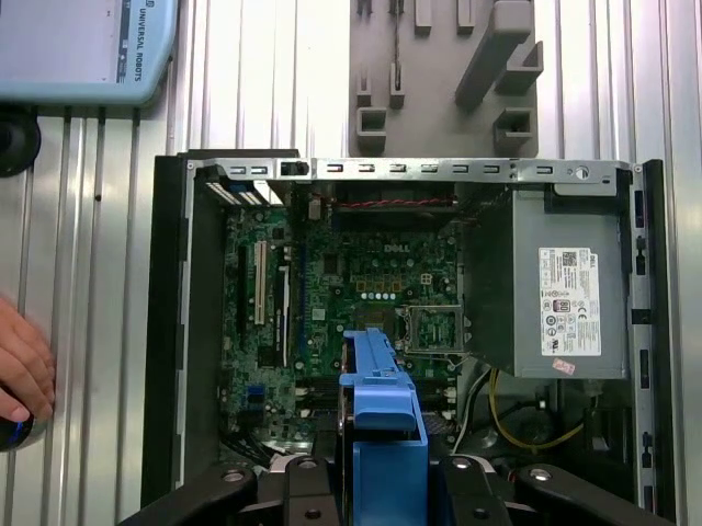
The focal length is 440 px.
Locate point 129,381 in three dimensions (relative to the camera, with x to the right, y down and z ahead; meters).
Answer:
(-0.239, 0.125, 0.473)

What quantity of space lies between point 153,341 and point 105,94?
31.3 centimetres

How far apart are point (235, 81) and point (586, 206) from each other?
1.282 feet

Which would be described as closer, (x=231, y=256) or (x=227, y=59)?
(x=231, y=256)

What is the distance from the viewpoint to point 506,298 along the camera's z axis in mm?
331

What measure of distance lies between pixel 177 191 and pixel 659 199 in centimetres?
33.9

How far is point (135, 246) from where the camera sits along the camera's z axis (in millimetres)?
484

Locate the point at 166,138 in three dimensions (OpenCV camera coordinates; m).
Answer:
(-0.207, -0.147, 0.492)

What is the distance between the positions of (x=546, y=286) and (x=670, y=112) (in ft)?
1.102

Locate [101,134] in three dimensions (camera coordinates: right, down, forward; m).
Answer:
(-0.283, -0.153, 0.494)

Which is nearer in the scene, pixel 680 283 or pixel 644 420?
pixel 644 420

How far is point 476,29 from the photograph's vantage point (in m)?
0.484

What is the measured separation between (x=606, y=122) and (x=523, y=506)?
502mm

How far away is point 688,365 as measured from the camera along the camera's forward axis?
462mm

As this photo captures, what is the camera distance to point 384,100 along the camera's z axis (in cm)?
48.3

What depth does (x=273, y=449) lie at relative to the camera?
412 mm

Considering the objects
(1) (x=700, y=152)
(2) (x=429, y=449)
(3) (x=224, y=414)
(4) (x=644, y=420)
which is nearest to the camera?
(2) (x=429, y=449)

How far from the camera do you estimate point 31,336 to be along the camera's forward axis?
461 millimetres

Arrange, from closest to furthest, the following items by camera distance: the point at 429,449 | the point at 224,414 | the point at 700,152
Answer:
the point at 429,449, the point at 224,414, the point at 700,152

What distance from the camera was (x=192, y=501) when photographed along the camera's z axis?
9.7cm

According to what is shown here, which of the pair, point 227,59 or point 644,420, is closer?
point 644,420

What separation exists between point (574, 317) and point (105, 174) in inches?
19.42

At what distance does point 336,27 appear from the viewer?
0.497 meters
